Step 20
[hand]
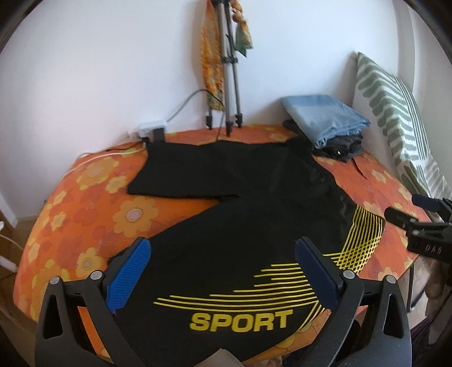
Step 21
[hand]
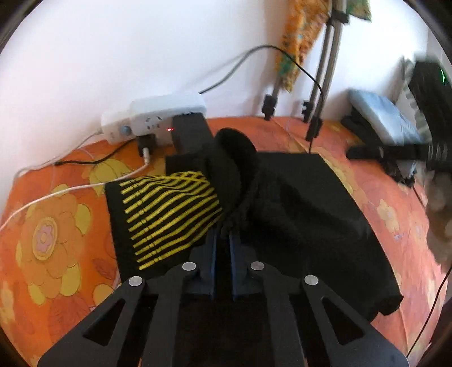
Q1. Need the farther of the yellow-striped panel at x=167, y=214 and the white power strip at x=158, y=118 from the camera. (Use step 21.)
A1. The white power strip

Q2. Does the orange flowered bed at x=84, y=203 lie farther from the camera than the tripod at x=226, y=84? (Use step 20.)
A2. No

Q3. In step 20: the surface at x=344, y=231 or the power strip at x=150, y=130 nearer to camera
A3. The surface at x=344, y=231

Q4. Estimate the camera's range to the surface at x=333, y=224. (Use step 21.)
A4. 155mm

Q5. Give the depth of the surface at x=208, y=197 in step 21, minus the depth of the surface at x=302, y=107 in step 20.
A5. -356mm

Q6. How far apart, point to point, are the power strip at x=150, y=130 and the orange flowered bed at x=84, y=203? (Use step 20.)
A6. 290mm

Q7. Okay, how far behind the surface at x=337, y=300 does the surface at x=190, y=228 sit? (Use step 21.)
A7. 74mm

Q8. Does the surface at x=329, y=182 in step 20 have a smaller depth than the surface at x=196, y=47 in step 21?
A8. No

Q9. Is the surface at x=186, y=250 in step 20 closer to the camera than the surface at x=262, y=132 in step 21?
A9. Yes

